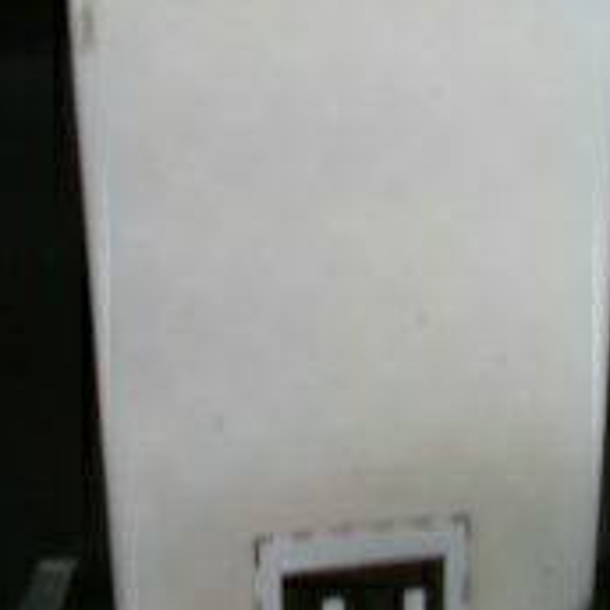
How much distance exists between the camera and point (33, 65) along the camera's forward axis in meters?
0.209

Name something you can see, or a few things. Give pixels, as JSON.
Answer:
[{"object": "cabinet", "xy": [338, 264]}]

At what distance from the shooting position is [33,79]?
8.27 inches

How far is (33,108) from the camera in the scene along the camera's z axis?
212 mm

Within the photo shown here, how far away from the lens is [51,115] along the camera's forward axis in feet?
0.695

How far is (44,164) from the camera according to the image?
0.704ft

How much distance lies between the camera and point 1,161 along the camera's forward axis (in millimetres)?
215

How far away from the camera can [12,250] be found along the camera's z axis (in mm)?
219

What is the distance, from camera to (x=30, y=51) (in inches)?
8.21
